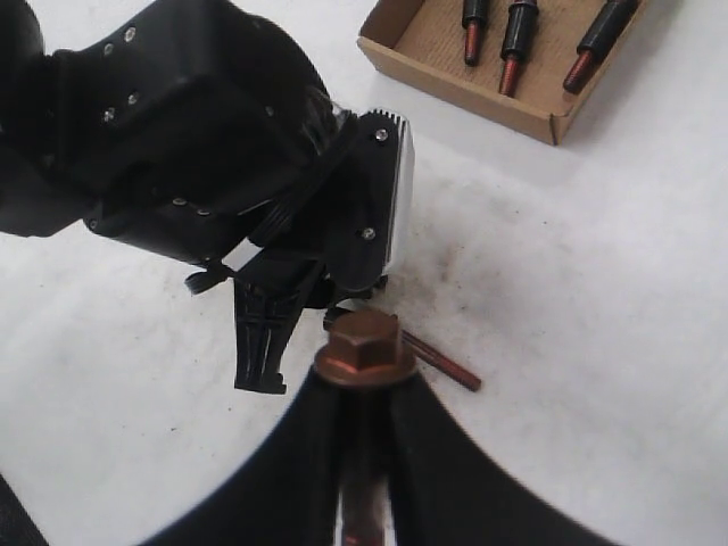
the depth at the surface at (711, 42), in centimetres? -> 34.6 cm
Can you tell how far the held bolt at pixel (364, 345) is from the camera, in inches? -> 3.9 in
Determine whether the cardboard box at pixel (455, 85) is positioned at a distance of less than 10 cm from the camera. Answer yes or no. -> no
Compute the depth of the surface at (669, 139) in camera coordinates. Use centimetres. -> 33.8 cm
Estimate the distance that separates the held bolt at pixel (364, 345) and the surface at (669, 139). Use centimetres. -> 31.2 cm
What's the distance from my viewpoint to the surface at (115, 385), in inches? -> 17.0 in
